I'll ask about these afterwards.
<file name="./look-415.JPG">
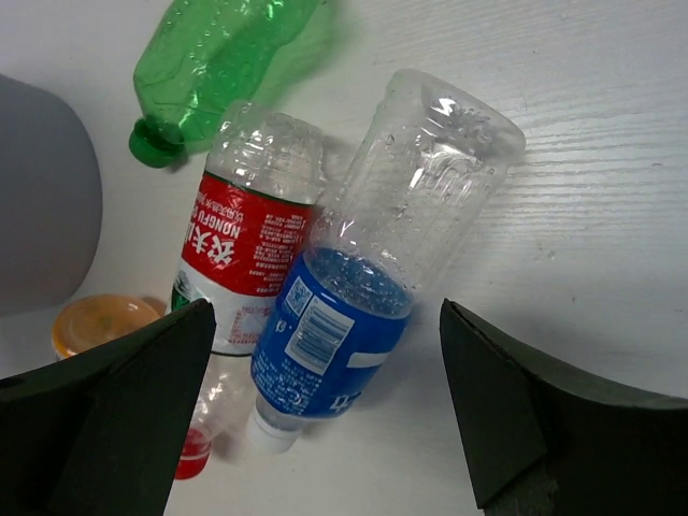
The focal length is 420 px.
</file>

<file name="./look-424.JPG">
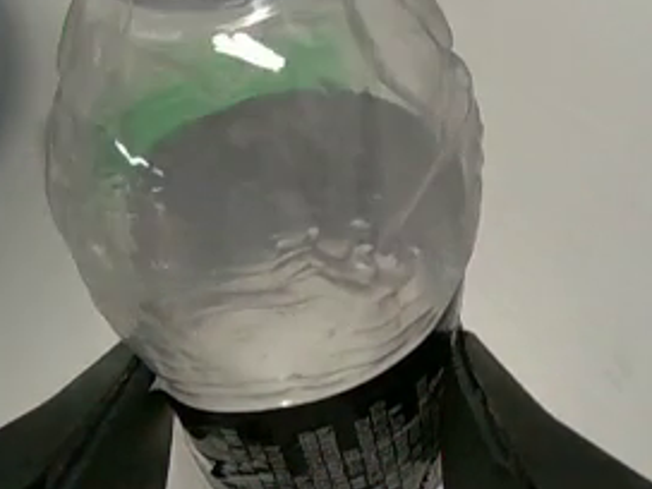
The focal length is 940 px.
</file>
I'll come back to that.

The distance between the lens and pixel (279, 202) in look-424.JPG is 4 in.
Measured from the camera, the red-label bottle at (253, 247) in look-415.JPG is 8 in away.
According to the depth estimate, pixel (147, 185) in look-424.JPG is 4 in from the camera.
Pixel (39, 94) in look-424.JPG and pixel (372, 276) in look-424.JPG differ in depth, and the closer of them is pixel (372, 276) in look-424.JPG.
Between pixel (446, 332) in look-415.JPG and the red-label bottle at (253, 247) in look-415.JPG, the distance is 4 in.
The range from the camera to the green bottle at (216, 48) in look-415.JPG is 9 in.
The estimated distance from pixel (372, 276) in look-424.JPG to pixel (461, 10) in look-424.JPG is 18 in.
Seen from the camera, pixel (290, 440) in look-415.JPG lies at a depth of 9 in.
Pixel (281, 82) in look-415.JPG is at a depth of 10 in.
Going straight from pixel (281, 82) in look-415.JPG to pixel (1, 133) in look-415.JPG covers 7 in.
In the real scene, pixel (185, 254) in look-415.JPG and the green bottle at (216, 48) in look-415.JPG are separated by 4 in, point to point.
